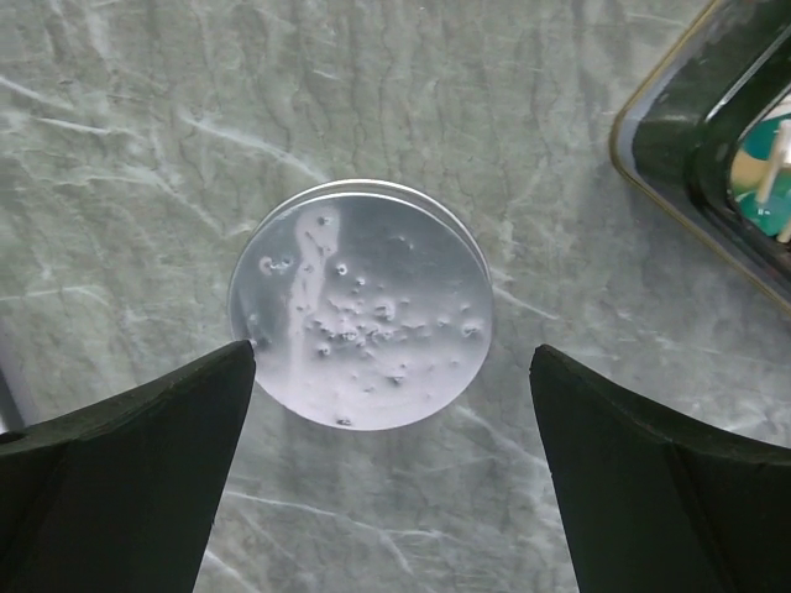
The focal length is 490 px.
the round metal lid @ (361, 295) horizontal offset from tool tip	0.007 meters to the left
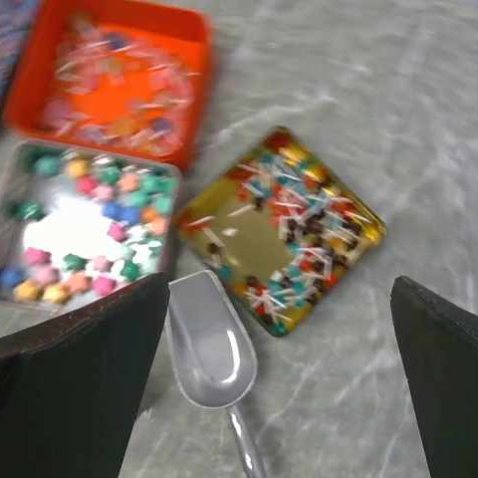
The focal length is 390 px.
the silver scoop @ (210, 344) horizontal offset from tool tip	0.085 meters to the left
